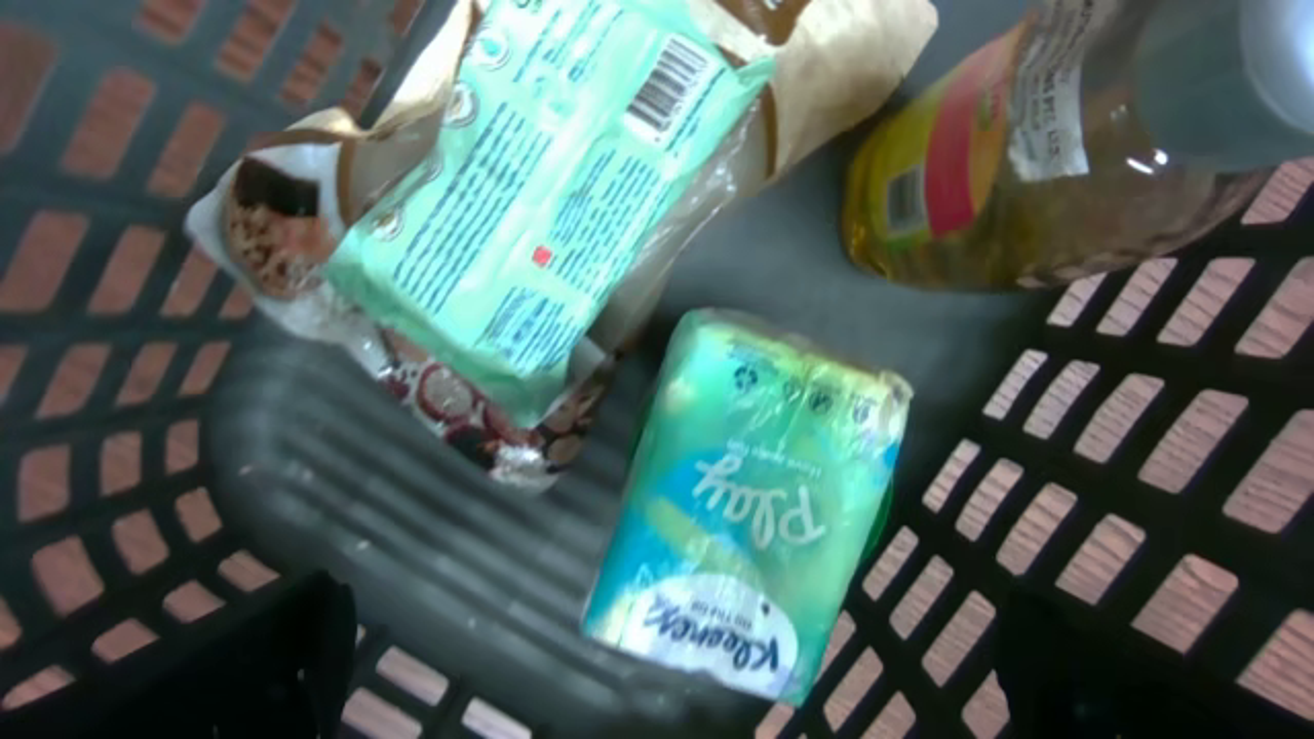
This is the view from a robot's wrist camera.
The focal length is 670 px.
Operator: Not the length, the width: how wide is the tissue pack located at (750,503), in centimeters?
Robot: approximately 4.9 centimeters
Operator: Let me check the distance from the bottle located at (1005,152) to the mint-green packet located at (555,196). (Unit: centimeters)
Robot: approximately 11.5 centimeters
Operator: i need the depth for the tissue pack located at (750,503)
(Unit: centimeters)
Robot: approximately 12.5 centimeters
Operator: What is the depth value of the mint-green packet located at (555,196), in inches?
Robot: approximately 7.5 inches
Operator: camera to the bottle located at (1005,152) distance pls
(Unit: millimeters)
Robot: approximately 128 millimeters
